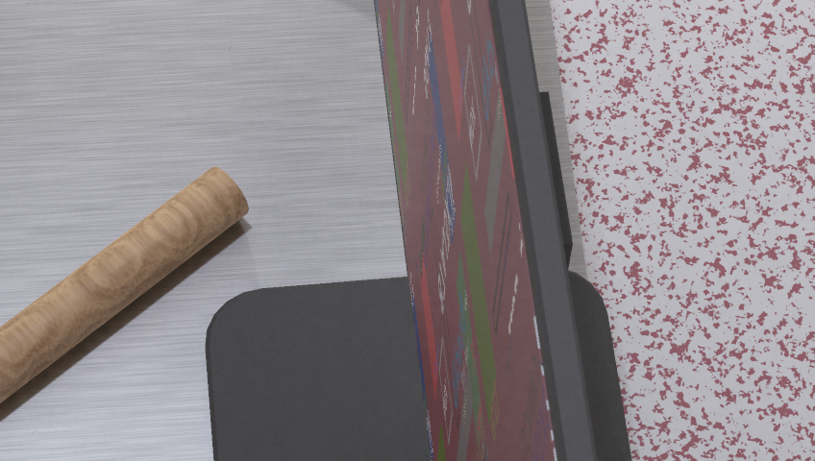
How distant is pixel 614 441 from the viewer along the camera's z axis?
1029 mm

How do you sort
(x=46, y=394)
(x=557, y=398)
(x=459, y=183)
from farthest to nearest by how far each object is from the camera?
(x=46, y=394)
(x=459, y=183)
(x=557, y=398)

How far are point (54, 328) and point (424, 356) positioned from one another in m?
0.187

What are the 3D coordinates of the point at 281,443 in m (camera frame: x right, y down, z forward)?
(-0.052, 0.087, 1.024)

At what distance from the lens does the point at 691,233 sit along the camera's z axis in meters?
1.091

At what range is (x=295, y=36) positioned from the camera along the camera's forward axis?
3.719ft

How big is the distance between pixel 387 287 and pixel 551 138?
288 mm

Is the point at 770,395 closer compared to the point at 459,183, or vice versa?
the point at 459,183

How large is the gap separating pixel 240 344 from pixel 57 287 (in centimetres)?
8.0

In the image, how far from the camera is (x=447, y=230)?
79.3 cm

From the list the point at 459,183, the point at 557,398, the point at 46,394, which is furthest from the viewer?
the point at 46,394

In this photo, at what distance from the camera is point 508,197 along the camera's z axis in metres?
0.624

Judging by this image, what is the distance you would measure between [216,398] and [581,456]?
48.2 centimetres

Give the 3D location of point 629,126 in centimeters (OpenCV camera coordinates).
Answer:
(9.8, -4.6, 111.7)

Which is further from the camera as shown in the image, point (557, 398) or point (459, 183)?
point (459, 183)

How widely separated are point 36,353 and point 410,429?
6.17 inches

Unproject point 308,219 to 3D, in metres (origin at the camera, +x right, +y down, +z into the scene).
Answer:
(-0.043, -0.005, 1.087)

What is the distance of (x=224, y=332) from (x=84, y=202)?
3.67 inches

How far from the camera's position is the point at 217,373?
40.91 inches

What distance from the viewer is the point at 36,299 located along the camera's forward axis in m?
1.065

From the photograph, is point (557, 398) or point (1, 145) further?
point (1, 145)

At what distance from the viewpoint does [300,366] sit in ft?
3.417

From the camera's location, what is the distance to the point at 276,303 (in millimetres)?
1056
